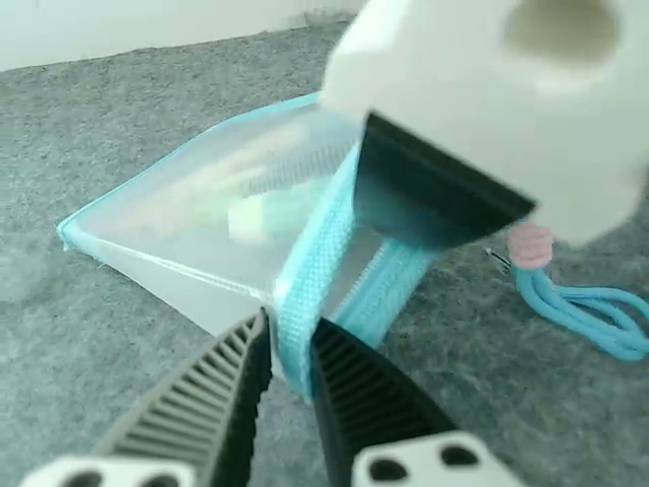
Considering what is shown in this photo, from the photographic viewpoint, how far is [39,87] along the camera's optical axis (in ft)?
1.246

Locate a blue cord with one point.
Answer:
[588,310]

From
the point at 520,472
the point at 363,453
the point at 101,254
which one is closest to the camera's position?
the point at 363,453

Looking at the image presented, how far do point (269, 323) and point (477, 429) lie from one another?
11.6cm

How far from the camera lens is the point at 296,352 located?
0.372ft

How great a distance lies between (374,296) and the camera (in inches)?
4.81

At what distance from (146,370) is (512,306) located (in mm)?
177

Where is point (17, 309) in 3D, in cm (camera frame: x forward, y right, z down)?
(24.2, -16.2, 3.3)

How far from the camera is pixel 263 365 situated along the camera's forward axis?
0.365 ft

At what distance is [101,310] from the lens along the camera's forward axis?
237 millimetres

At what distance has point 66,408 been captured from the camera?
0.210 meters

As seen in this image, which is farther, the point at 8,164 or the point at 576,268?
the point at 8,164

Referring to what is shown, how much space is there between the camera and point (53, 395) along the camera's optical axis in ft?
0.702

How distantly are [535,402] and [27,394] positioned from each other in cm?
23.0

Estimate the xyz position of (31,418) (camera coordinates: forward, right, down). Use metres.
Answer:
(0.209, -0.134, 0.078)

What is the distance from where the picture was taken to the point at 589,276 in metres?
0.221

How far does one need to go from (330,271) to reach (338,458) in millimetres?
48

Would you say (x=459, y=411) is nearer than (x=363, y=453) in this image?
No
